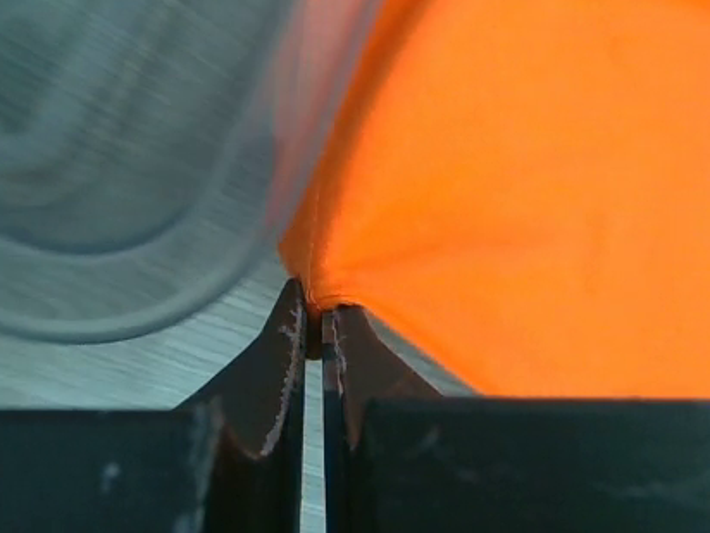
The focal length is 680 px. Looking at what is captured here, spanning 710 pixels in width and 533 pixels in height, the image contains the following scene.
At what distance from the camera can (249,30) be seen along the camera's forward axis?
226mm

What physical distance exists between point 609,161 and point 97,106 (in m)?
0.223

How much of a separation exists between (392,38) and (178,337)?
0.439ft

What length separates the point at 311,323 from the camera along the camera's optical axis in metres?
0.137

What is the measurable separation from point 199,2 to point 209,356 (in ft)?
0.381

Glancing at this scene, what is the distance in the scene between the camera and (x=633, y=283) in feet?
0.998

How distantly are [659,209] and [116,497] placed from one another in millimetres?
335

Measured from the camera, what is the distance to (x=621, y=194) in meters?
0.308

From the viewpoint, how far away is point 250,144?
228 mm

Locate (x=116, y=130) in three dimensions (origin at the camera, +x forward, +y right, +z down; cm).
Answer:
(20.2, -7.3, -4.2)

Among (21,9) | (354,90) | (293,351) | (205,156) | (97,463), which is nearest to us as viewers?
(97,463)

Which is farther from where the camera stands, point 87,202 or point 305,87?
point 305,87

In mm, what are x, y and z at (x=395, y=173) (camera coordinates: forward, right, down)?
(240, 14, -33)

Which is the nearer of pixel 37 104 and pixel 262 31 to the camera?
pixel 37 104

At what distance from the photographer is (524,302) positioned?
263mm

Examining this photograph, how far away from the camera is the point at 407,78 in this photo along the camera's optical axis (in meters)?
0.247

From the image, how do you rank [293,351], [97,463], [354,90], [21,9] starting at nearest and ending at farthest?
[97,463] < [293,351] < [21,9] < [354,90]

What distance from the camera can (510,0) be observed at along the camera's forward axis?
0.275 meters

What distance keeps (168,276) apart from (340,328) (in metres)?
0.112

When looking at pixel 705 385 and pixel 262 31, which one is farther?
pixel 705 385

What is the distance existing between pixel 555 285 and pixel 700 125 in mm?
147

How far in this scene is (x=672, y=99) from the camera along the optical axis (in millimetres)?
336

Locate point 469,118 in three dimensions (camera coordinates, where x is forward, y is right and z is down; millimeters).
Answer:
(263, 45, -58)
